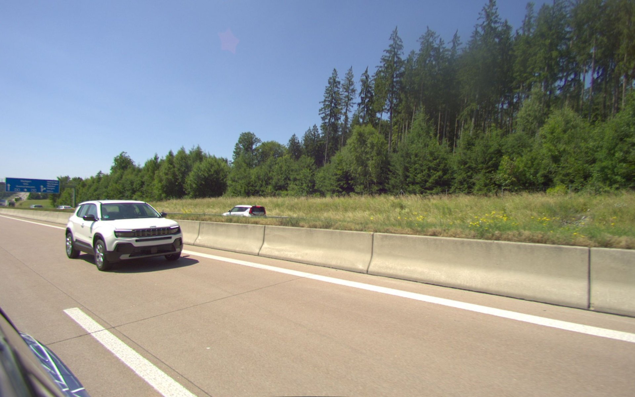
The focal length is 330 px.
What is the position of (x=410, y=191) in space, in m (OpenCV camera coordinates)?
(11.78, -0.67, 39.63)

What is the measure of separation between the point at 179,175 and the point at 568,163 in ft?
231

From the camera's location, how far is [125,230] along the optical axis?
34.1 ft

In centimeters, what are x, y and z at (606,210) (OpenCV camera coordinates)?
(1949, 86, 2192)

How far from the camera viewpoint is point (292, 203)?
43.3m

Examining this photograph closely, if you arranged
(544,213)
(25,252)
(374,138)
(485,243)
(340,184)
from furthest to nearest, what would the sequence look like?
(340,184) > (374,138) > (544,213) > (25,252) > (485,243)

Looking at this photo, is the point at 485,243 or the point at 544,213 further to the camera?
the point at 544,213

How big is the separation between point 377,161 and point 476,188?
12208 millimetres

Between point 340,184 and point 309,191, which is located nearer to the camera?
point 340,184

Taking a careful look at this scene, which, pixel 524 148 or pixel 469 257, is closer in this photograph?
pixel 469 257

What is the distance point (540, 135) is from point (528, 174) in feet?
30.4

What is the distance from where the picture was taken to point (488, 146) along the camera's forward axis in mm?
36326

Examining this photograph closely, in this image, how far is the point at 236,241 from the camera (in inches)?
393

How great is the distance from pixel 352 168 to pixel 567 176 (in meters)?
25.0

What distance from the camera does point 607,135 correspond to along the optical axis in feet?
97.6

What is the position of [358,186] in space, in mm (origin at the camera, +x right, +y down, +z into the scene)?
(6320, -1496, 45141)

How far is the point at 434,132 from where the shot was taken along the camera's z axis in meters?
44.6

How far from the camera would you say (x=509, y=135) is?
38.1 m

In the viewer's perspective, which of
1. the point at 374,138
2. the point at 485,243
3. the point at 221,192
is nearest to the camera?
the point at 485,243

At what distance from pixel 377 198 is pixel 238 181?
1371 inches

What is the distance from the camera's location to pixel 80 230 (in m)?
9.44

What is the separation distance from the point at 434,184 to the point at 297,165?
29615 mm

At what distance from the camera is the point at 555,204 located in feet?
83.7
